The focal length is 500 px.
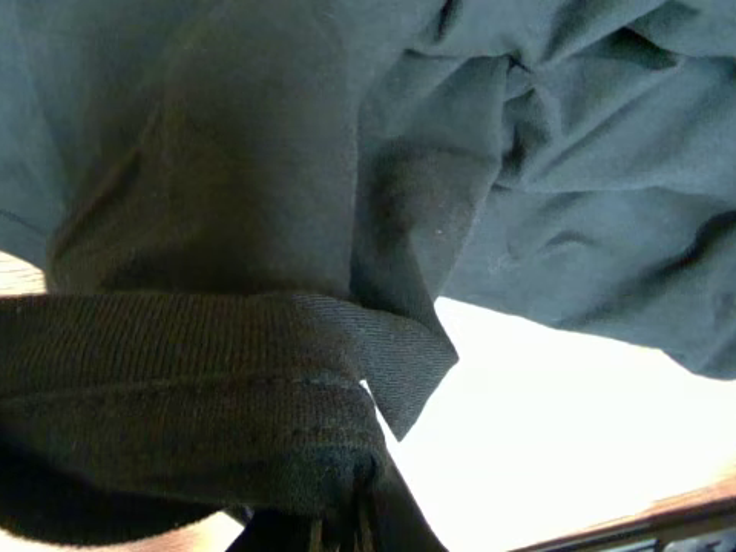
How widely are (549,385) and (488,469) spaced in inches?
3.32

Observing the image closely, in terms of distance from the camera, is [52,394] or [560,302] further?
[560,302]

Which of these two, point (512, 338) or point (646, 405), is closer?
point (512, 338)

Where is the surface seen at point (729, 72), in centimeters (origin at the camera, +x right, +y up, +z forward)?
(19.5, 11.0, 27.7)

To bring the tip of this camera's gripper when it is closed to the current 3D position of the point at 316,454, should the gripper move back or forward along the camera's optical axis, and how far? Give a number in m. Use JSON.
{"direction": "back", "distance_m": 0.021}

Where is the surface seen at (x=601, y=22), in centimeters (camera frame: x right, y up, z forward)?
(10.3, 11.2, 22.3)

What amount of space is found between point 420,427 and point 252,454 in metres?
0.302

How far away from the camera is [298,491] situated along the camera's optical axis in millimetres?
67

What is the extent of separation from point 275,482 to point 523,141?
0.800 ft

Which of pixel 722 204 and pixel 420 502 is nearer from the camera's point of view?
pixel 722 204

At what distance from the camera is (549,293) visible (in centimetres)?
32.2

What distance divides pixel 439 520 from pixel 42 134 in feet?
1.261

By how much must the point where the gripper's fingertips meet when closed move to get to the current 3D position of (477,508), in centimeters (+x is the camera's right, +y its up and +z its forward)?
(9.4, -15.4, 31.1)

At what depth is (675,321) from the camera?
33.9 cm

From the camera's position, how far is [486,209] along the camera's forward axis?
283 millimetres

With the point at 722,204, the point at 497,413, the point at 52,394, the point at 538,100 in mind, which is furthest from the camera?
the point at 497,413

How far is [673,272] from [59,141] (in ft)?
1.199

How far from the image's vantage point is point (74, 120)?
226 mm

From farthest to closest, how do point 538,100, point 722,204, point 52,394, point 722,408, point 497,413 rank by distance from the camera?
1. point 722,408
2. point 497,413
3. point 722,204
4. point 538,100
5. point 52,394

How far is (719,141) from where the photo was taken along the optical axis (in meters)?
0.284

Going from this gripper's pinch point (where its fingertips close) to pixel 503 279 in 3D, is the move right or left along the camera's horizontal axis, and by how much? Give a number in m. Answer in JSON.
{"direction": "right", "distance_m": 0.089}

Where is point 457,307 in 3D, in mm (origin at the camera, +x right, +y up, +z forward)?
(57, -20, 322)

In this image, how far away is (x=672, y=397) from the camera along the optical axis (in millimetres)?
394

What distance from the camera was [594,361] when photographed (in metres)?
0.363

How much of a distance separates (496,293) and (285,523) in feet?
0.896

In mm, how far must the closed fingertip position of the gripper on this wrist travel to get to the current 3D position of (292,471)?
25

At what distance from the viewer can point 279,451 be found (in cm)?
7.3
